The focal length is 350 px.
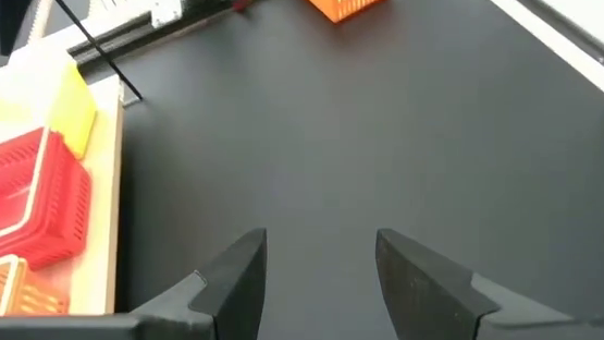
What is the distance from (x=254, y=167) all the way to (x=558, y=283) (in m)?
0.277

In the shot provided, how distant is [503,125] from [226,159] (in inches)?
10.92

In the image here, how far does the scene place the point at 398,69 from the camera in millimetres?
403

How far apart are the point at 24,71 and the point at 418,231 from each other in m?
0.453

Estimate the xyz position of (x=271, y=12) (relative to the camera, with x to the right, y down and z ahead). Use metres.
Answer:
(-0.046, -0.233, 0.526)

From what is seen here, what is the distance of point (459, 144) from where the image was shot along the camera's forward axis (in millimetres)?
332

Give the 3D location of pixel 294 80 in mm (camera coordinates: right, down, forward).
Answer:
(-10, -109, 433)

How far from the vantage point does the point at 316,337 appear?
0.271 metres

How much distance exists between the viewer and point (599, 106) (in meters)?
0.320

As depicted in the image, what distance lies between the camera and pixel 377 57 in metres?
0.421

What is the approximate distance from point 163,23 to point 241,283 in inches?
23.14

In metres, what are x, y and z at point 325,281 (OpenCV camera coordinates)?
(0.020, 0.093, 0.293)

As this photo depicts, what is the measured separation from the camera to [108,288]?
0.963 feet

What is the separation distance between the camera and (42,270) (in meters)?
0.309

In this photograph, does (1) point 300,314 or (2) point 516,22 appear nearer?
(1) point 300,314

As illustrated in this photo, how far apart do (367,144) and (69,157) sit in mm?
290

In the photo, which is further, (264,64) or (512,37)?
(264,64)

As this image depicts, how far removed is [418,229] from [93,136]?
14.57 inches

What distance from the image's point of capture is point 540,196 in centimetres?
28.9

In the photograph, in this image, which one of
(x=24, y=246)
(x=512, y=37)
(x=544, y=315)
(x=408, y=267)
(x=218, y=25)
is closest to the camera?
(x=544, y=315)

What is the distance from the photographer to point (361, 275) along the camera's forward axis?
28.9cm

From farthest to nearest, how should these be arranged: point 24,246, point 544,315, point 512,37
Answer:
point 512,37 → point 24,246 → point 544,315

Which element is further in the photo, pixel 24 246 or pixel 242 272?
pixel 24 246
